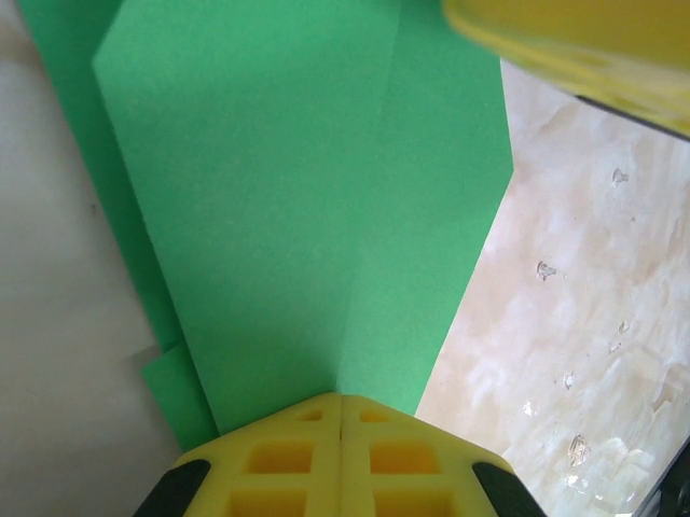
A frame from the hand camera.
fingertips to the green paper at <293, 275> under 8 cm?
yes
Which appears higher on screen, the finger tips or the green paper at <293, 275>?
the green paper at <293, 275>
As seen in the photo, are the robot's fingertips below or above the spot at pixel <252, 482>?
above
